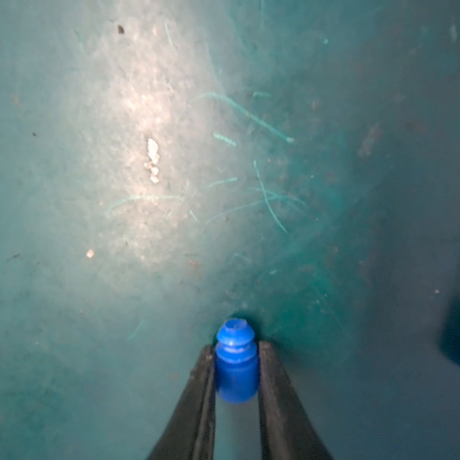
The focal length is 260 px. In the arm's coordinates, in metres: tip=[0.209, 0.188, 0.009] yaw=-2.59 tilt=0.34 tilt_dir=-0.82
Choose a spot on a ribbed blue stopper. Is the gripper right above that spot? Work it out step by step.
Ribbed blue stopper: at (236, 372)
Where the gripper would land: (232, 362)
Error right in the picture ≈ 0.002 m
Error up in the picture ≈ 0.003 m
Picture right, in the arm's axes = (cos(yaw), sin(yaw)) = (cos(-2.59), sin(-2.59)) = (-0.852, -0.524)
Picture up, in the arm's axes = (-sin(yaw), cos(yaw)) = (0.524, -0.852)
Move = error right × picture right + error up × picture up = 0.002 × (-0.852, -0.524) + 0.003 × (0.524, -0.852) = (0.000, -0.004) m
Goal = tip + move = (0.209, 0.188) + (0.000, -0.004) = (0.209, 0.184) m
Length of the move = √(0.000² + (-0.004)²) = 0.004 m
Lined up (within 0.02 m)? 0.004 < 0.02, so yes
